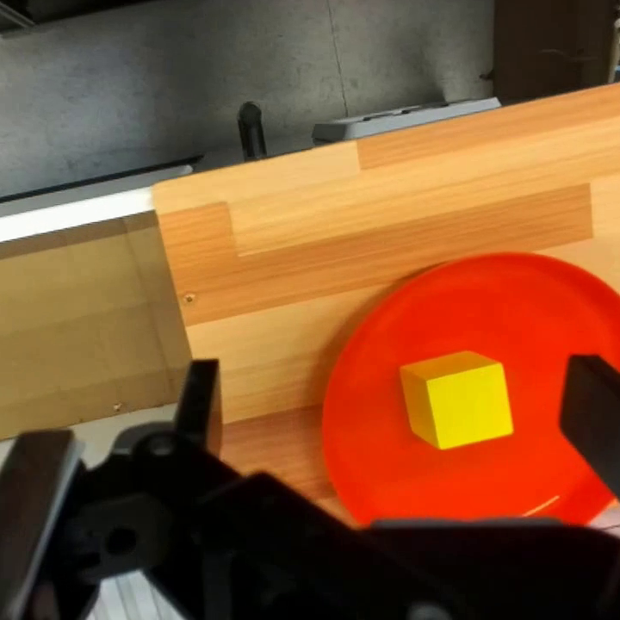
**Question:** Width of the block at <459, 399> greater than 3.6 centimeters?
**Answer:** yes

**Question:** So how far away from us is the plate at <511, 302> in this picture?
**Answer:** 0.359 meters

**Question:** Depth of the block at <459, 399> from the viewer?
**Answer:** 0.343 meters

